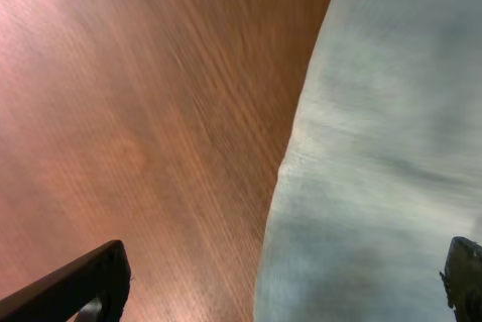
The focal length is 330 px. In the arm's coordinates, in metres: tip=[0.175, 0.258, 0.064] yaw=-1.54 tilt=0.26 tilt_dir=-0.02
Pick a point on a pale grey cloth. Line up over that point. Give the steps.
Pale grey cloth: pixel (452, 140)
Spot straight below the gripper: (286, 197)
Error right in the picture ≈ 0.063 m
Error up in the picture ≈ 0.028 m
Picture right, in the arm's axes = (cos(yaw), sin(yaw)) = (cos(-1.54), sin(-1.54)) = (0.031, -1.000)
Picture up, in the arm's axes = (-sin(yaw), cos(yaw)) = (1.000, 0.031)
Move = error right · picture right + error up · picture up = 0.063 · (0.031, -1.000) + 0.028 · (1.000, 0.031) = (0.030, -0.062) m
Target = tip + move = (0.175, 0.258) + (0.030, -0.062) = (0.205, 0.196) m
Distance to move = √(0.030² + (-0.062)²) = 0.069 m
Lined up to begin with (within 0.02 m)? 0.069 ≥ 0.02, so no
